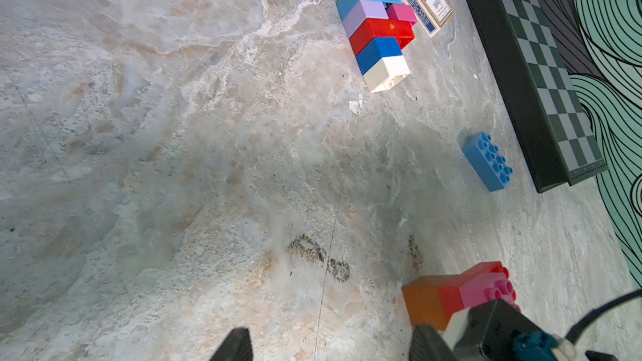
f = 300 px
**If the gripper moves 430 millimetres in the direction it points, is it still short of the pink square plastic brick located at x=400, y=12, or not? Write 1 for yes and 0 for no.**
0

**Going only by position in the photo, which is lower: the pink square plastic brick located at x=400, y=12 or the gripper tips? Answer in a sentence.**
In the photo, the gripper tips appear lower than the pink square plastic brick located at x=400, y=12.

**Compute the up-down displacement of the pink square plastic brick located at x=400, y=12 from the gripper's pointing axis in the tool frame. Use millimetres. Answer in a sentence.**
Go 78 millimetres up.

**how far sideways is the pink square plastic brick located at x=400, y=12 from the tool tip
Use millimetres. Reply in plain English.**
Roughly 77 millimetres right for the pink square plastic brick located at x=400, y=12.

